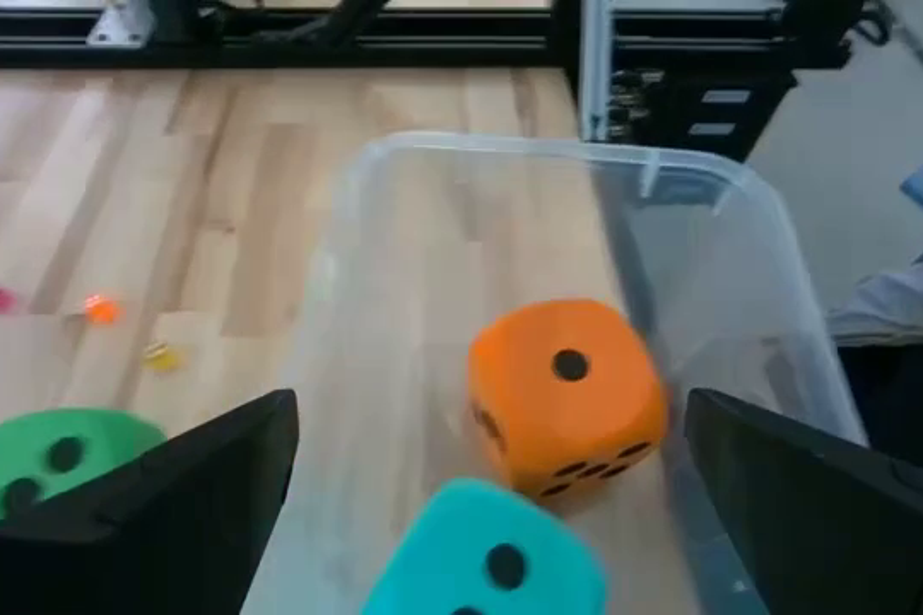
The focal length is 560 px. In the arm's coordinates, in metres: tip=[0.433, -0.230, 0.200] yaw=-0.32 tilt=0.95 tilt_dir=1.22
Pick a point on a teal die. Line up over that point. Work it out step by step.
Teal die: pixel (482, 556)
Spot straight below the gripper: (461, 546)
Offset right in the picture ≈ 0.009 m
Offset up in the picture ≈ -0.003 m
Picture right, in the arm's axes = (cos(yaw), sin(yaw)) = (cos(-0.32), sin(-0.32)) = (0.949, -0.315)
Picture up, in the arm's axes = (-sin(yaw), cos(yaw)) = (0.315, 0.949)
Move = offset right × picture right + offset up × picture up = 0.009 × (0.949, -0.315) + (-0.003) × (0.315, 0.949) = (0.008, -0.006) m
Target = tip + move = (0.433, -0.230) + (0.008, -0.006) = (0.441, -0.236) m
Distance to move = √(0.008² + (-0.006)²) = 0.010 m
Lined up before moving (within 0.02 m)? 0.010 < 0.02, so yes
